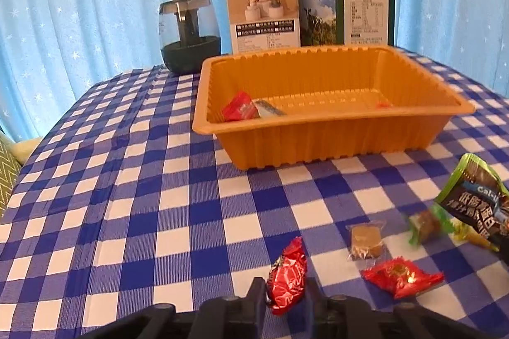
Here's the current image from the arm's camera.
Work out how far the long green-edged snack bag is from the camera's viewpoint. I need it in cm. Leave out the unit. 17.2
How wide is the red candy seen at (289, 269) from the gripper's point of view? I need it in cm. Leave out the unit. 1.8
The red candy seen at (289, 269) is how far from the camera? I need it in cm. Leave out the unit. 15.1
